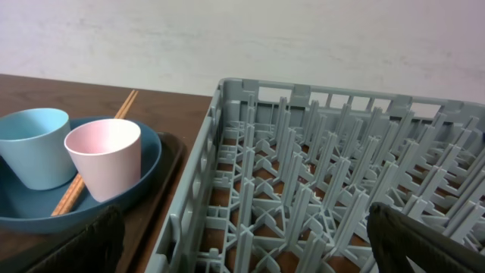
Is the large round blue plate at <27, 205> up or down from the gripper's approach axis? down
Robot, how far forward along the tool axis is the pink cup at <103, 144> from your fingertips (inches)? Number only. 7.9
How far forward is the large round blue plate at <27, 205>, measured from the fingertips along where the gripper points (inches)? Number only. 6.0
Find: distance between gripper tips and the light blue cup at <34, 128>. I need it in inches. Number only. 13.5
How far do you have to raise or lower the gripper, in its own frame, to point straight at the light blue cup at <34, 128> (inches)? 2.0 down
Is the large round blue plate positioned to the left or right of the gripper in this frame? left
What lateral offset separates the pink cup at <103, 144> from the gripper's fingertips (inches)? 6.8 to the left
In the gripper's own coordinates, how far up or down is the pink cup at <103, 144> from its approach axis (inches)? 2.6 down
